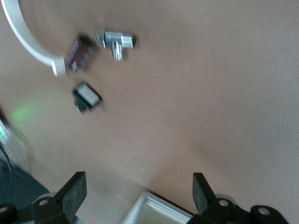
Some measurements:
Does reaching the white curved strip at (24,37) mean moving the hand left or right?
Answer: left
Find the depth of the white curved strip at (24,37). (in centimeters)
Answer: 32.5 cm
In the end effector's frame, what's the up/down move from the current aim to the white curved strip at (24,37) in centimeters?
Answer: up by 18.6 cm
